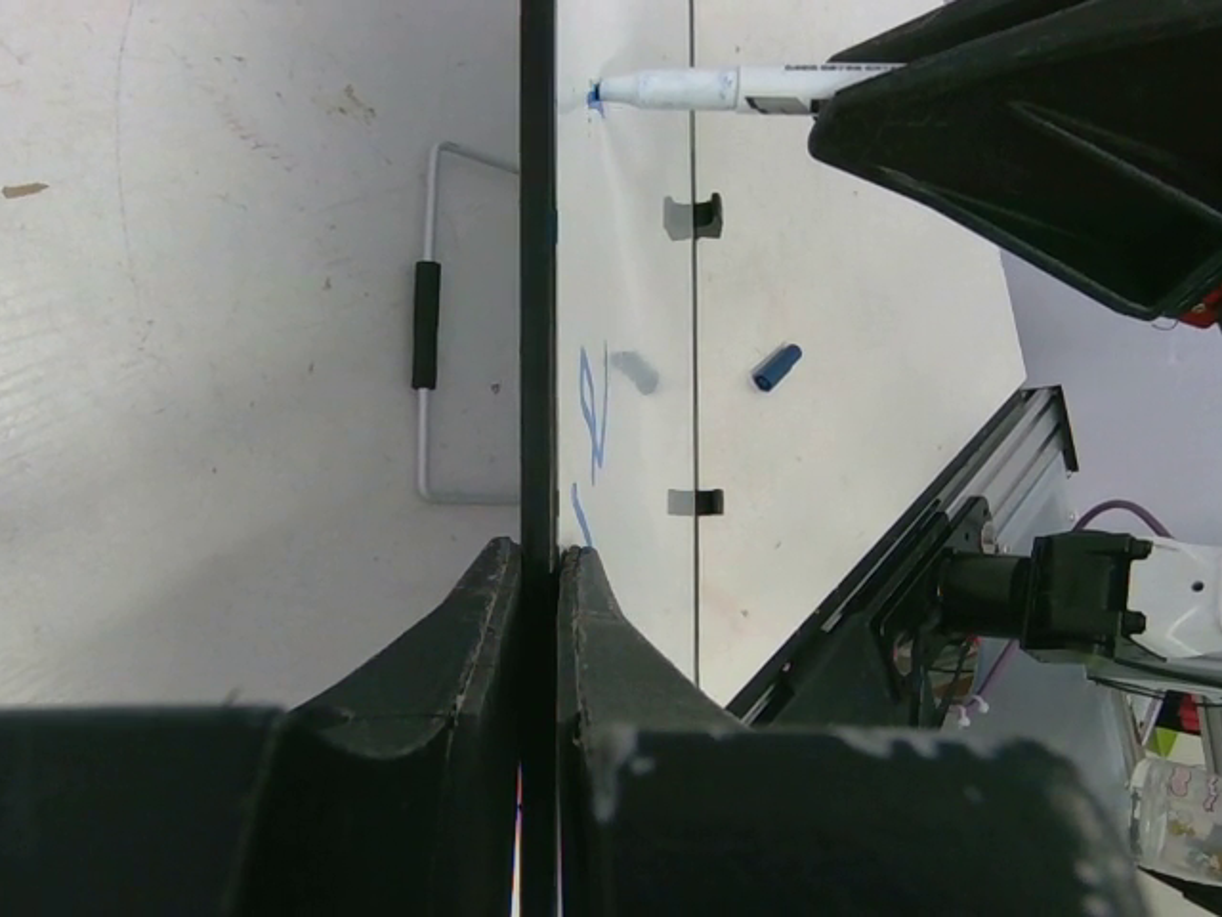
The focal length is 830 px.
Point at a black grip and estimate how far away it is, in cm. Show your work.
Pixel: (426, 268)
Edges: (423, 389), (428, 261)
Span in pixels = √((428 - 423)² + (389 - 261)²) = 128 px
Physical span ≈ 5.3 cm
Depth = focal length · physical span / span in pixels = 830 · 5.3 / 128 = 34.4 cm
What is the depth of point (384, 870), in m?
0.054
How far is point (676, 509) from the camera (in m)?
0.435
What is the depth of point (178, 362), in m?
0.280
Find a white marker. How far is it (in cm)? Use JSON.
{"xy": [770, 90], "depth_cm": 17.0}
